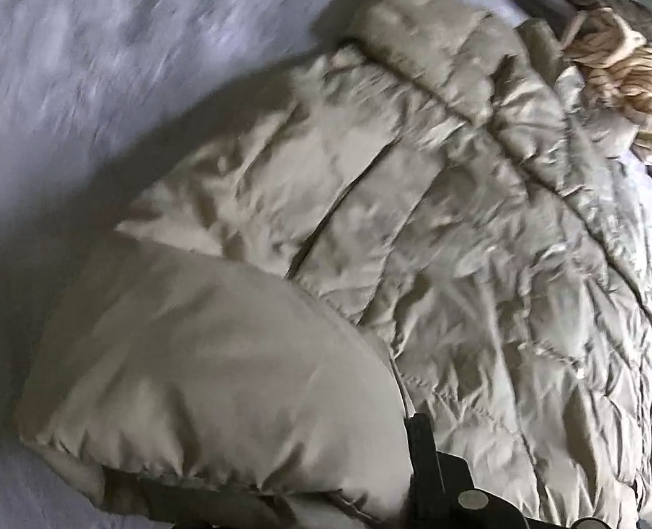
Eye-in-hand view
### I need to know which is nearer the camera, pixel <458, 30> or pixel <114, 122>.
Pixel <114, 122>.

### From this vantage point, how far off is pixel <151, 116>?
Roughly 18.4 cm.

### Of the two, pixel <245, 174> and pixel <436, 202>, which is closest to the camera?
Pixel <245, 174>.

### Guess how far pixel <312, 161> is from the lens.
Roughly 18.4 cm.

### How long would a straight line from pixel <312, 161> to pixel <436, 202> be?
Roughly 8.0 cm.

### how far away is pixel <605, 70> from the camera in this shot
Roughly 53.2 cm.

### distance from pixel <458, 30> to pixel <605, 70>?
Roughly 50.6 cm.

